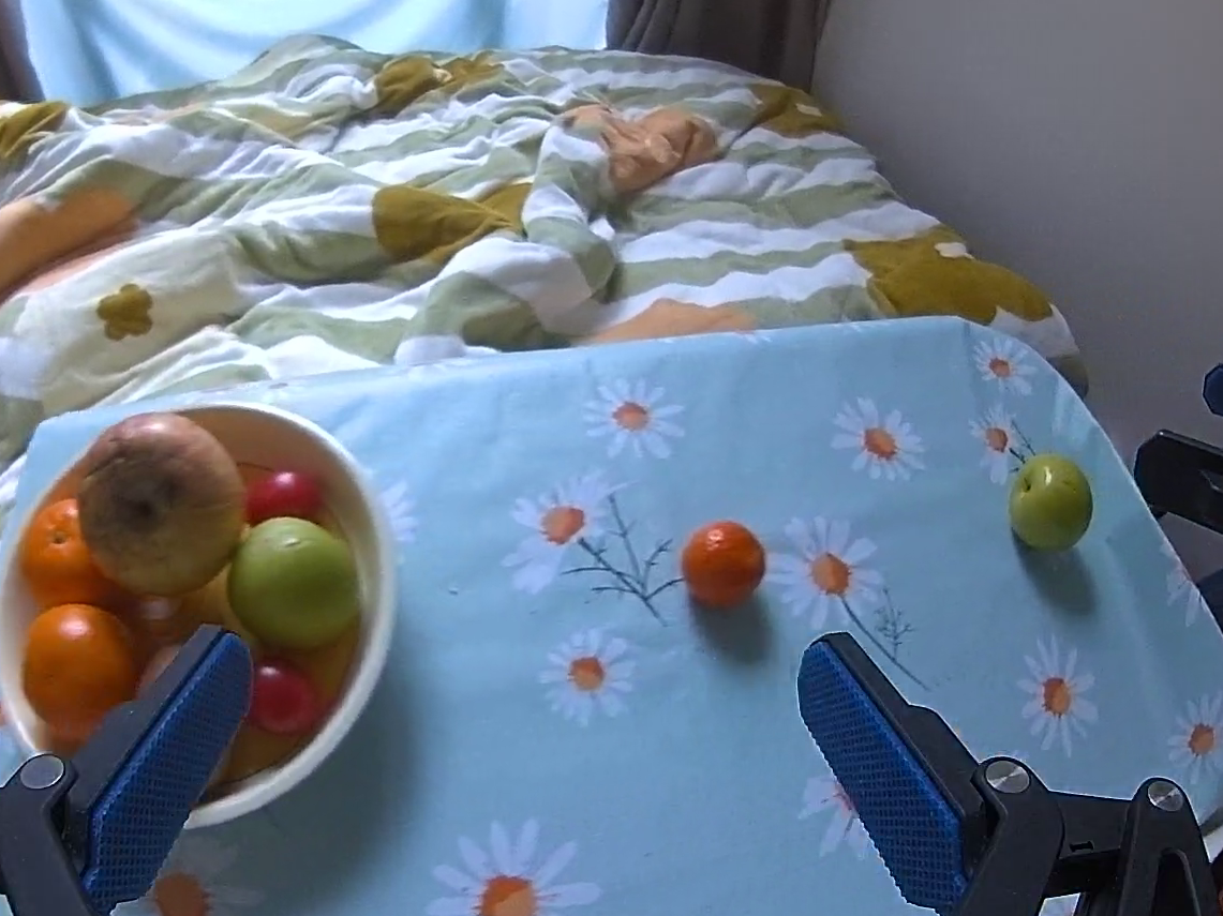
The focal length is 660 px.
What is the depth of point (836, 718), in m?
0.093
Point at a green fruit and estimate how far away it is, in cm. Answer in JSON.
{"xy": [1052, 500], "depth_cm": 27.3}
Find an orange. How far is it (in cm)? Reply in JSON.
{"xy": [722, 561], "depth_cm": 26.6}
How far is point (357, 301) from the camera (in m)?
0.674
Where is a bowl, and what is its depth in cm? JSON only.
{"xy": [360, 528], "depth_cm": 27.8}
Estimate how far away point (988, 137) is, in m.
0.775
